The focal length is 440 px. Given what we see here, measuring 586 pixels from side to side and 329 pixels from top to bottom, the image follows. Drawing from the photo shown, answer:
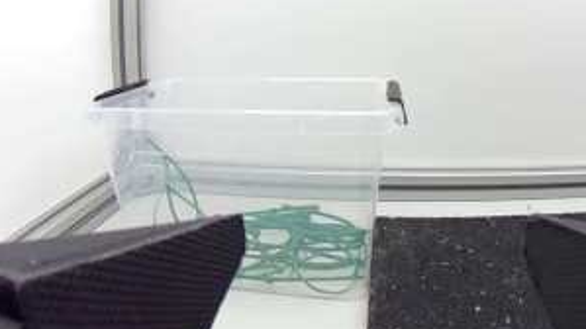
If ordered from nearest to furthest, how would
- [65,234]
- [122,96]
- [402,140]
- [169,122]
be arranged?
[169,122] < [122,96] < [65,234] < [402,140]

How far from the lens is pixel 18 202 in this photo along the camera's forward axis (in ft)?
1.451

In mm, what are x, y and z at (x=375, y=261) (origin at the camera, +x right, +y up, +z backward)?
(78, -97, -427)

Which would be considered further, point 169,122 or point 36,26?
point 36,26

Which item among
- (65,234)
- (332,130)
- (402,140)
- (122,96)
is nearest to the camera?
(332,130)

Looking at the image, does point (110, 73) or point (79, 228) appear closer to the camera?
point (79, 228)

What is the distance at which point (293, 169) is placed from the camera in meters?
0.346

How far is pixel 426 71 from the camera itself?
1.911ft

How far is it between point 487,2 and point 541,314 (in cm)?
42.1

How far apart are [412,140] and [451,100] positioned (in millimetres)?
79

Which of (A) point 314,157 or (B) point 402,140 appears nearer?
(A) point 314,157

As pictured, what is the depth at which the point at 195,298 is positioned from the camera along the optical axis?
0.261ft

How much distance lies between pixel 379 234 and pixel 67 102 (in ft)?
1.381

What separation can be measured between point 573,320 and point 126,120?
0.350m

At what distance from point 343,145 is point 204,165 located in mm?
117

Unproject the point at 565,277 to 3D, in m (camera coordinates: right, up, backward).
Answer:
(0.048, -0.022, -0.068)

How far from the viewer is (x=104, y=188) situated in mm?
569

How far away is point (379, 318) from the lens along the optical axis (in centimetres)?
34.1

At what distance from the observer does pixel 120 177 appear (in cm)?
39.4

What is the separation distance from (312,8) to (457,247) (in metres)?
0.369

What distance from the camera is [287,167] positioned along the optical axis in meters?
0.346

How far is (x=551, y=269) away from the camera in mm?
72

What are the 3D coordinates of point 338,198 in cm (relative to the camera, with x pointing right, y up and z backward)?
(3.5, -2.7, -35.1)
